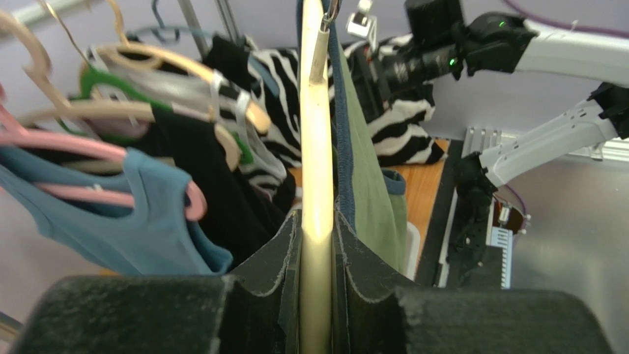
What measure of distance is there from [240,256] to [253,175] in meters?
0.147

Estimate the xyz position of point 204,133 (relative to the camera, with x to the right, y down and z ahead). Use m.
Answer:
(-0.132, -0.053, 0.366)

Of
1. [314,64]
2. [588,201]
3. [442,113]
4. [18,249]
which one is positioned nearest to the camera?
[314,64]

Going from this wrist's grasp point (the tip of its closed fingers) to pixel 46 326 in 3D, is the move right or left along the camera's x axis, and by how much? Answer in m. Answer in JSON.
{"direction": "left", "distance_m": 0.026}

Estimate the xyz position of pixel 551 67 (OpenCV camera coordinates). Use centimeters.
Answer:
(32.1, -15.6, 43.6)

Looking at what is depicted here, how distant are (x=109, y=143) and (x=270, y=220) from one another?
0.844 ft

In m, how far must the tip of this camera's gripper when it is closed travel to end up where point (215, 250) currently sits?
0.354

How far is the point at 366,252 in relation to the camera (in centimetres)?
9.4

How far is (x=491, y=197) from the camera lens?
0.631 metres

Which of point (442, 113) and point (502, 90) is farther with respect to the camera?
point (442, 113)

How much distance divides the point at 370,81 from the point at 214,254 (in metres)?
0.338

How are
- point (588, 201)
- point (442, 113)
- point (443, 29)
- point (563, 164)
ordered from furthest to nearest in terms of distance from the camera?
point (442, 113) > point (563, 164) > point (588, 201) > point (443, 29)

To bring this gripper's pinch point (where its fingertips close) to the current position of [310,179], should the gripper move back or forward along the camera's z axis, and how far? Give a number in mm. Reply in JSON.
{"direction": "back", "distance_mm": 28}

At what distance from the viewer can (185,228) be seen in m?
0.389

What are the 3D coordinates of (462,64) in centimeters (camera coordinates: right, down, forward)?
(20.8, -16.7, 46.0)

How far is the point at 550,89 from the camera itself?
780mm

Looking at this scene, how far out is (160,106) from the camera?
1.208 feet

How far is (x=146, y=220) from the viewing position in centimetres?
40.4

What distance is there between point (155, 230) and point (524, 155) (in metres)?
0.612

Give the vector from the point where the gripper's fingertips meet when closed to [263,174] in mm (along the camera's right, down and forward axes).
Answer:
(-95, -29, 395)

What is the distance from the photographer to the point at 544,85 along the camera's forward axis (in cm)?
77.6

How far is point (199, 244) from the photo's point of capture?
1.453ft

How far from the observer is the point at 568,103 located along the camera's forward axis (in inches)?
31.24

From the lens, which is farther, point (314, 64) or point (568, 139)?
point (568, 139)

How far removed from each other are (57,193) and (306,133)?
48.1 cm

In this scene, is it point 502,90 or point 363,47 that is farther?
point 502,90

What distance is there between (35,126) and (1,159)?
0.054m
